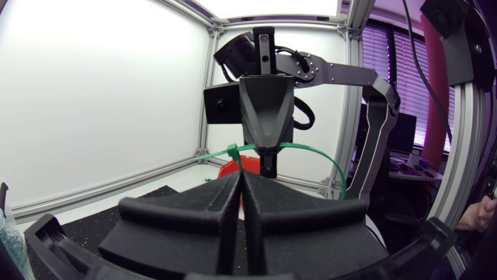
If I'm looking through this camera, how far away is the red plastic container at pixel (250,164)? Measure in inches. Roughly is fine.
30
